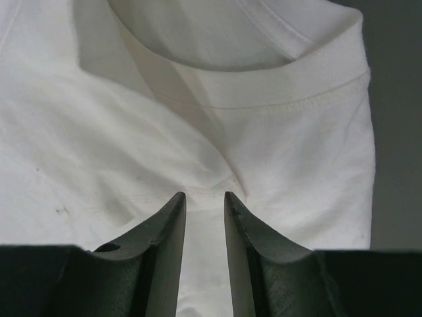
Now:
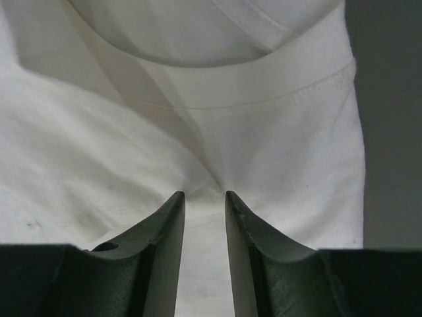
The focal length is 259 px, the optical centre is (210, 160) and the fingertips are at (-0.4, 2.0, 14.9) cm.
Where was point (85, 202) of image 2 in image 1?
[114, 191]
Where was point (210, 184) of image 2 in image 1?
[230, 177]
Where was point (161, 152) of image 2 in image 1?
[188, 146]
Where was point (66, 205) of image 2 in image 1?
[97, 193]
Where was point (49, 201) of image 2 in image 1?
[82, 188]
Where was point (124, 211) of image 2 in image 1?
[149, 200]
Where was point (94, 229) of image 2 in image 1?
[121, 216]
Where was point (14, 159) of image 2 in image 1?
[52, 149]
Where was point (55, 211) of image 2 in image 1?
[86, 197]
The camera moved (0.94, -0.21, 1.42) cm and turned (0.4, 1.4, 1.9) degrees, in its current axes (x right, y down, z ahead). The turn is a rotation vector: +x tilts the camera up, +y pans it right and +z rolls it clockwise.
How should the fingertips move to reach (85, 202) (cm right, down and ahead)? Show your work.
Same point in image 1: (114, 191)
Lens distortion: small
Without the rotation = (114, 191) rotated by (-0.4, -1.4, -1.9) degrees = (108, 196)
Parallax in x = 108 − 85 = 23 px
Pixels from centre = 108 − 210 = -102 px
Depth = (focal length × move right − pixels from centre × move ahead) ÷ parallax = (259 × 0.94 − (-102) × 1.42) ÷ 23 = (243.46 − (-144.84)) ÷ 23 = 388.3 ÷ 23 = 16.9 cm
Right of the camera = (x − centre x) × depth ÷ focal length = (85 − 210) × 16.9 ÷ 259 = -8.2 cm
Down from the camera = (y − centre y) × depth ÷ focal length = (202 − 160) × 16.9 ÷ 259 = 2.7 cm
From the fingertips = (right, down, depth) − fingertips = (-8.2, 2.7, 16.9) − (-0.4, 2.0, 14.9) = (-7.8, 0.7, 2.0) cm
Would the fingertips close on that exact spot? no
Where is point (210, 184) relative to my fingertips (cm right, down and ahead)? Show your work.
Same point in image 1: (230, 177)
Lens distortion: small
Without the rotation = (230, 177) rotated by (-0.4, -1.4, -1.9) degrees = (224, 178)
Parallax in x = 224 − 210 = 14 px
Pixels from centre = 224 − 210 = 14 px
Depth = (focal length × move right − pixels from centre × move ahead) ÷ parallax = (259 × 0.94 − 14 × 1.42) ÷ 14 = (243.46 − 19.88) ÷ 14 = 223.58 ÷ 14 = 16.0 cm
Right of the camera = (x − centre x) × depth ÷ focal length = (210 − 210) × 16.0 ÷ 259 = 0.0 cm
Down from the camera = (y − centre y) × depth ÷ focal length = (184 − 160) × 16.0 ÷ 259 = 1.5 cm
From the fingertips = (right, down, depth) − fingertips = (0.0, 1.5, 16.0) − (-0.4, 2.0, 14.9) = (0.4, -0.5, 1.1) cm
Would the fingertips close on that exact spot? maybe
